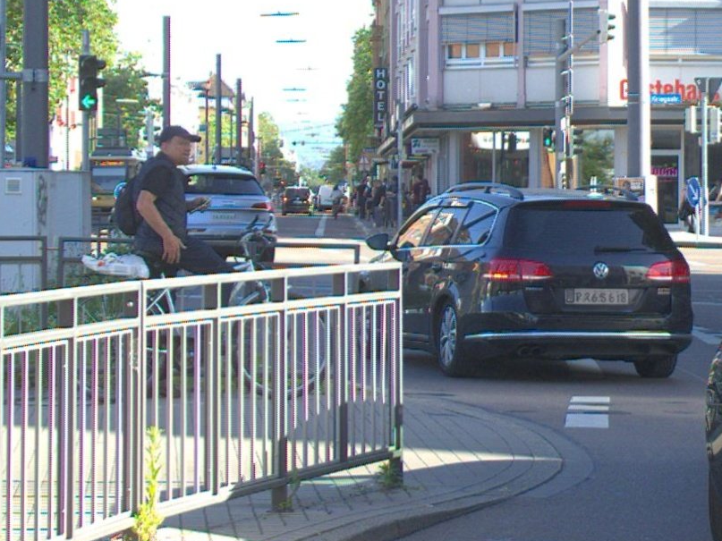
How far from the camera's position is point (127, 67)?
44650 mm

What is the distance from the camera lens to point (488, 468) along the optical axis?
15.0m

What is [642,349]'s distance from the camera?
21865 mm

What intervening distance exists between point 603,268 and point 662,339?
68 centimetres

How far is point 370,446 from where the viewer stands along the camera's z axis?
1302 centimetres

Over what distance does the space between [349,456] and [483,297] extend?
9.30m

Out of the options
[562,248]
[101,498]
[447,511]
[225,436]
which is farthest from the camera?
[562,248]

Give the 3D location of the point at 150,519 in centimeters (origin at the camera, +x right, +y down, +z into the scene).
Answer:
(-74, 88, 1094)

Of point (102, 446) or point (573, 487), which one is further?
point (573, 487)

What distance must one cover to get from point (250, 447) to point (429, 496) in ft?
6.44

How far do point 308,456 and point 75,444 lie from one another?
231 cm

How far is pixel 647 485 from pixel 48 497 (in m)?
5.31

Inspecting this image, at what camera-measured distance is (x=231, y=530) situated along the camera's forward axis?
473 inches

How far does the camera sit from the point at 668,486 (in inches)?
582

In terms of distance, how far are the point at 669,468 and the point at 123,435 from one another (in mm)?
5321

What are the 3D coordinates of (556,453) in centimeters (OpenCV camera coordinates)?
(103, 96, 1611)

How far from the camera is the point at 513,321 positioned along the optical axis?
2186 cm

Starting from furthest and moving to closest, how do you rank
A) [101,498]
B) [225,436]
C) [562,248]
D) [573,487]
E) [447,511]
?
1. [562,248]
2. [573,487]
3. [447,511]
4. [225,436]
5. [101,498]

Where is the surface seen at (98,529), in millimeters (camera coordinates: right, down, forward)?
(-873, 861, 10347)

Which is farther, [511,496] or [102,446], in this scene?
[511,496]

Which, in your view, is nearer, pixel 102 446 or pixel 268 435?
pixel 102 446

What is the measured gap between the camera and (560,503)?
44.8 feet

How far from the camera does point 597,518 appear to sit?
1314 centimetres
